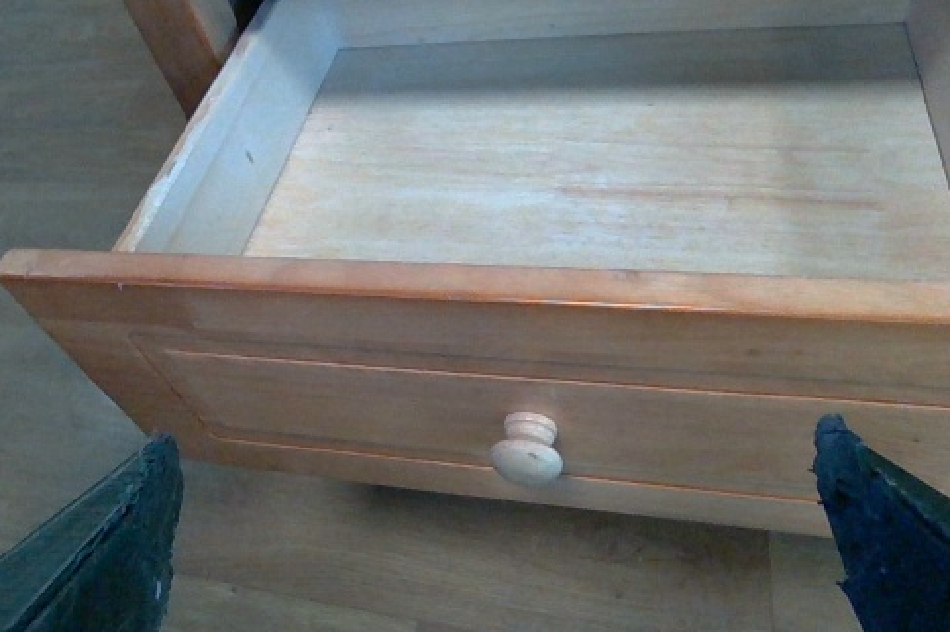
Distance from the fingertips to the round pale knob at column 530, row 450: 159 millimetres.
